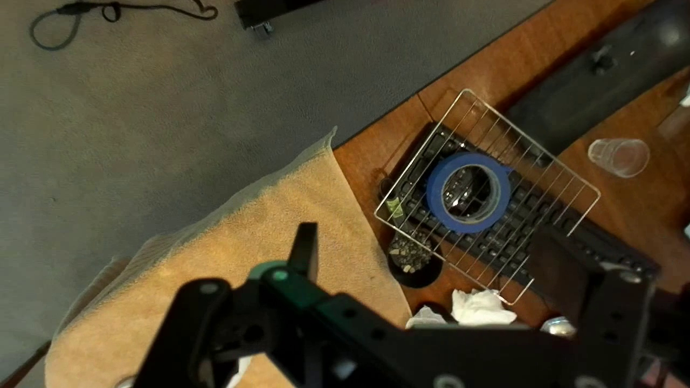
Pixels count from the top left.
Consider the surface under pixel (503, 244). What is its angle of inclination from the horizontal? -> About 5 degrees
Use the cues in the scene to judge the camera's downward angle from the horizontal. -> About 77 degrees
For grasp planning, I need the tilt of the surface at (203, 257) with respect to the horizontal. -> About 1 degree
